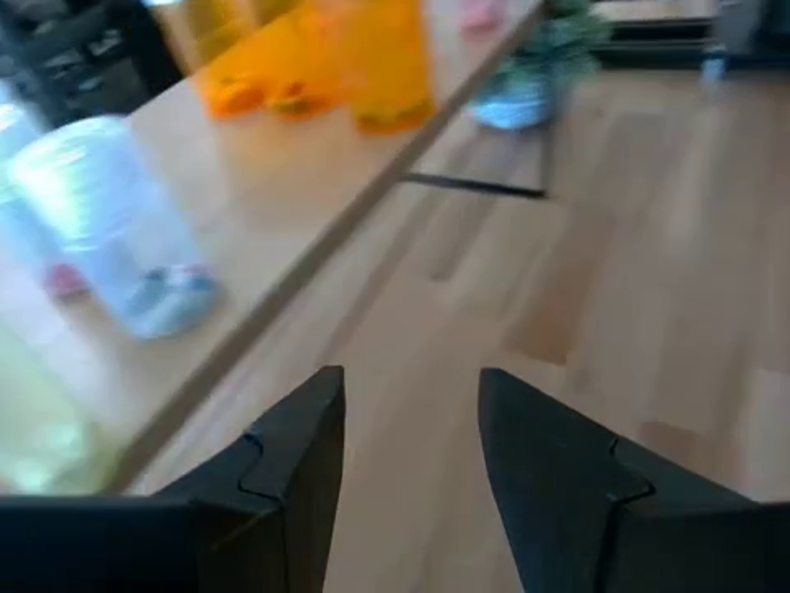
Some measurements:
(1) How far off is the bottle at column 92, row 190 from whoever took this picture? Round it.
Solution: About 0.14m
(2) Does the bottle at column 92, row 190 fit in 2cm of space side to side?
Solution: No
